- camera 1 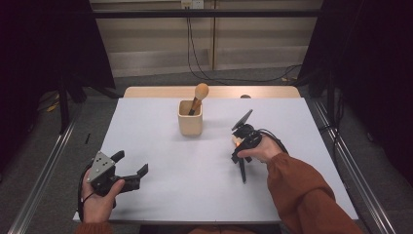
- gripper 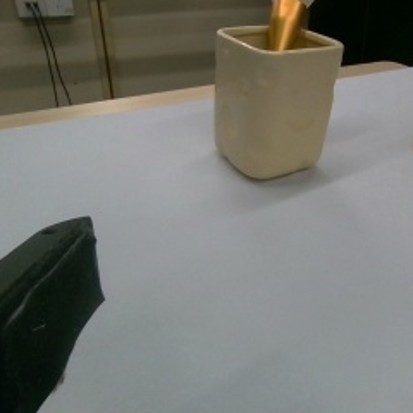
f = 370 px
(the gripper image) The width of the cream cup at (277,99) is ten centimetres.
